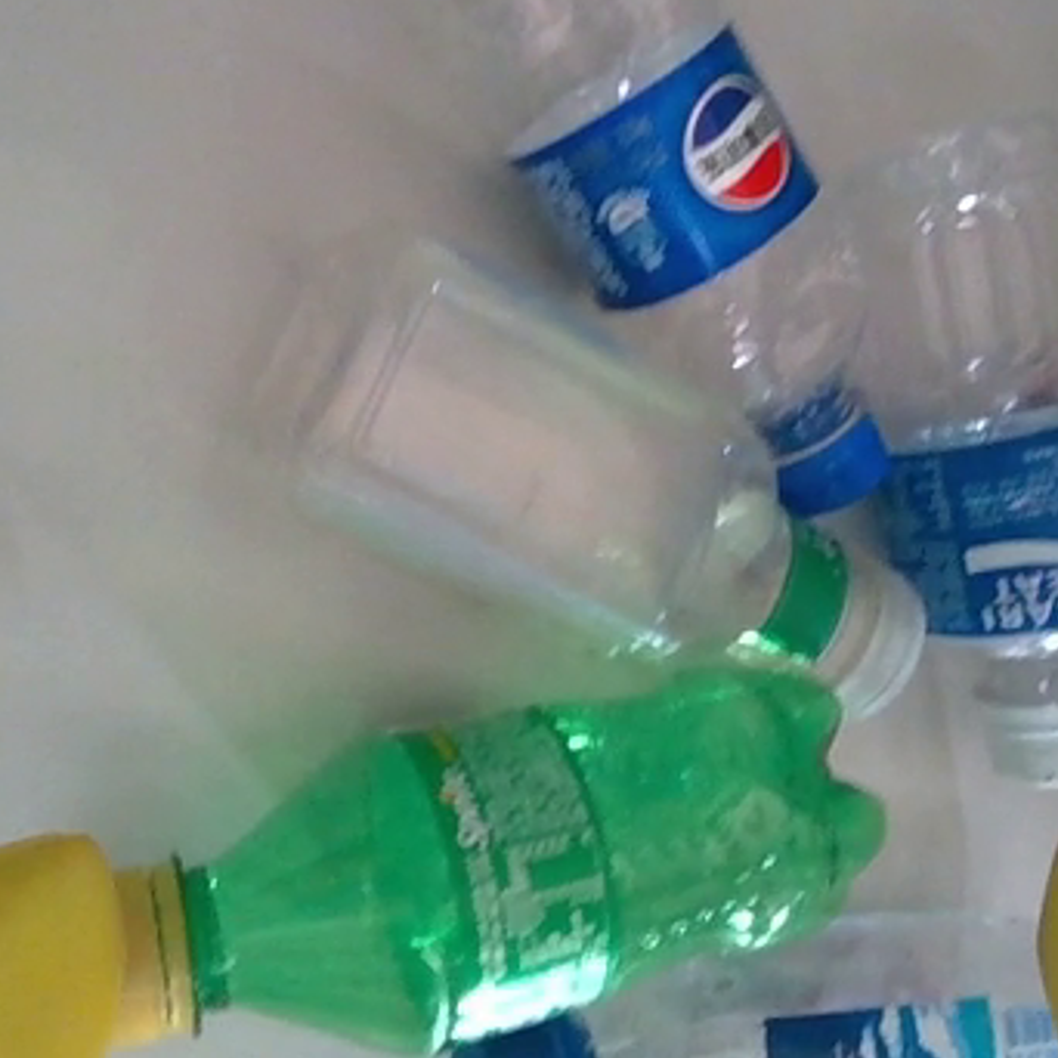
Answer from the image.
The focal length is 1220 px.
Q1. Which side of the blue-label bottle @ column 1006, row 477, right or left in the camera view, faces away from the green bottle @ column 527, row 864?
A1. right

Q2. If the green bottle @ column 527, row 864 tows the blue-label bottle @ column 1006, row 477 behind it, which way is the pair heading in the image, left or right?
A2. left

